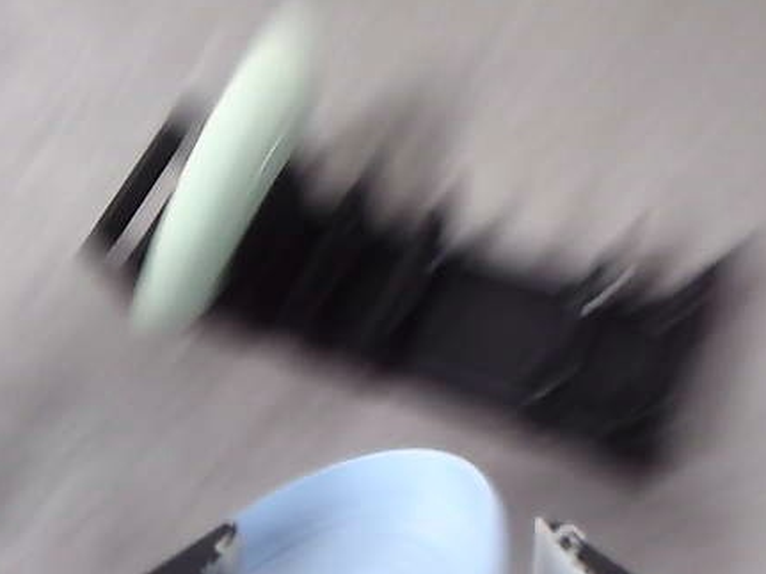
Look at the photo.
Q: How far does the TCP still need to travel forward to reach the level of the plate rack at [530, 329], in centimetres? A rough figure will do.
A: I'd say 39 centimetres.
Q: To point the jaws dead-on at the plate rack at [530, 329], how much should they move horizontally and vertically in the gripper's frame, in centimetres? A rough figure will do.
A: The sideways and vertical offset from the gripper's axis to the plate rack at [530, 329] is 8 centimetres right and 8 centimetres down.
